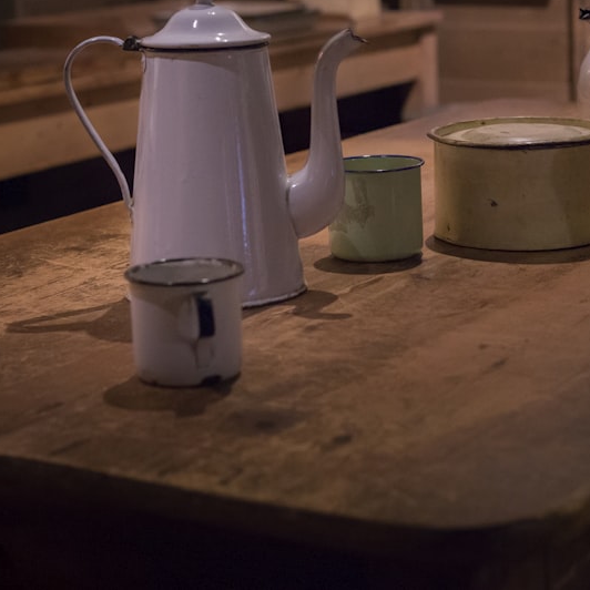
farther one between the white enamel mug at (186, 321) and the cream enamel pot at (520, 182): the cream enamel pot
the white enamel mug at (186, 321) measured width: 0.08m
the white enamel teapot at (224, 150) breadth: 0.23m
range to the white enamel teapot at (224, 150): 1.65m
